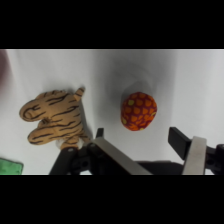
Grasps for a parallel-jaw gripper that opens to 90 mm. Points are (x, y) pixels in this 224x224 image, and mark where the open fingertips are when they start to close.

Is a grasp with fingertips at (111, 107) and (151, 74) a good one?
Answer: No

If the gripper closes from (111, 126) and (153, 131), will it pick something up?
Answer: No

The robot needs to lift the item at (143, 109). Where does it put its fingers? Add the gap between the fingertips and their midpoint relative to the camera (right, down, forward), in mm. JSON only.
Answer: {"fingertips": [[117, 125], [155, 93]], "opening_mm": 86, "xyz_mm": [42, -6, 213]}

